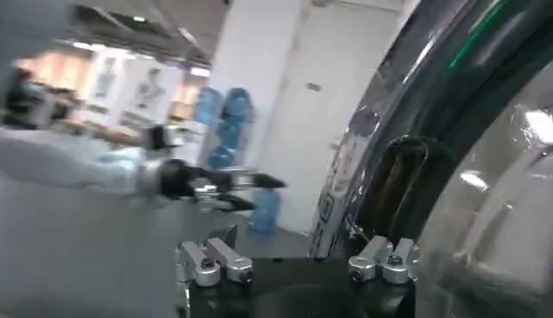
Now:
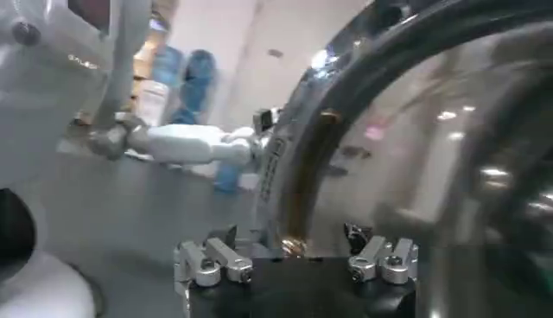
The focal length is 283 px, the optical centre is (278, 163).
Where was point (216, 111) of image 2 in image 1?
[254, 148]
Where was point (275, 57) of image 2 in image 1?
[314, 90]
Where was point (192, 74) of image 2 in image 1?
[228, 112]
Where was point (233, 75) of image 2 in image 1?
[271, 111]
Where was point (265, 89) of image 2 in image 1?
[304, 124]
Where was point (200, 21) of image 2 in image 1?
[239, 61]
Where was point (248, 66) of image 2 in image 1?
[286, 101]
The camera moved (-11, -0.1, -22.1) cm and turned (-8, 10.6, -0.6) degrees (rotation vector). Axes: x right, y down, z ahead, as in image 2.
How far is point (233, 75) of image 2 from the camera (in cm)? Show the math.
Match in image 1: (271, 111)
Lens distortion: small
With the camera's turn undone = (271, 111) rotated by (8, -10.6, 0.6) degrees = (217, 67)
Shift in x = 217 − 233 = -16 px
Pixels from centre = 217 − 278 = -61 px
Depth = (focal length × move right − pixels from centre × move ahead) / shift = (283 × (-11) − (-61) × (-22.1)) / (-16) = (-3113 − 1348.1) / (-16) = -4461.1 / (-16) = 278.8 cm
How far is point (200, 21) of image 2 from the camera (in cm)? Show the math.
Match in image 1: (239, 61)
Lens distortion: small
With the camera's turn undone = (239, 61) rotated by (8, -10.6, 0.6) degrees = (180, 7)
Shift in x = 180 − 200 = -20 px
Pixels from centre = 180 − 278 = -98 px
Depth = (focal length × move right − pixels from centre × move ahead) / shift = (283 × (-11) − (-98) × (-22.1)) / (-20) = (-3113 − 2165.8) / (-20) = -5278.8 / (-20) = 263.9 cm
